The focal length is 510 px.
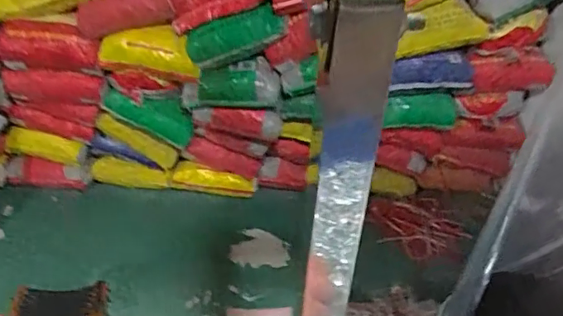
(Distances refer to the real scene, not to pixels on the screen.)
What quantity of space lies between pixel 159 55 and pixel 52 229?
825 millimetres

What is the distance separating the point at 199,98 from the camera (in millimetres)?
1831

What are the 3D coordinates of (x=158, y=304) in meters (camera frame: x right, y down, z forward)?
(-0.429, 0.509, 1.704)

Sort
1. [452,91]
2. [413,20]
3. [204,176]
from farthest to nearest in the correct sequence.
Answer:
[204,176] → [452,91] → [413,20]

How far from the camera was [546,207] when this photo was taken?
1.859 metres

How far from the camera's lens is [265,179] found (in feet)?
7.256

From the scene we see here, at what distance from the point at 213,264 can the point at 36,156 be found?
0.872m

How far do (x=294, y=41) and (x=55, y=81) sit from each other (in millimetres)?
858

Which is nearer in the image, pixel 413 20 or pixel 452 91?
pixel 413 20

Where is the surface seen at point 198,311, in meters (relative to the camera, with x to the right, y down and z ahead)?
(-0.285, 0.524, 1.672)

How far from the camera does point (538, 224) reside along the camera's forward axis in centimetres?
189.1

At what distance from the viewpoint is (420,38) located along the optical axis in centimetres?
174.4

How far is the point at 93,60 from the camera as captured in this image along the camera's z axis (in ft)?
5.776

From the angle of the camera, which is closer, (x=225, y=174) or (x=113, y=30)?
(x=113, y=30)

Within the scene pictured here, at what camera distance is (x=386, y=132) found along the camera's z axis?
2002 mm

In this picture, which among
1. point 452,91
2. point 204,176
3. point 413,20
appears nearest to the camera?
point 413,20

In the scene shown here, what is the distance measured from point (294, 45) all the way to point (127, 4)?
56.3cm

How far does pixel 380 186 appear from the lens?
214.3 cm

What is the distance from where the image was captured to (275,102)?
183.4 centimetres

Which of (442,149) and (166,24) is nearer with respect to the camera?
(166,24)

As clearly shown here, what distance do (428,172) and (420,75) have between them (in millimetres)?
445

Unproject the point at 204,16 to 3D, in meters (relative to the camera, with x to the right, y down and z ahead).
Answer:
(-0.262, -0.475, 1.747)

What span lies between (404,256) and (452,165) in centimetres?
47.3
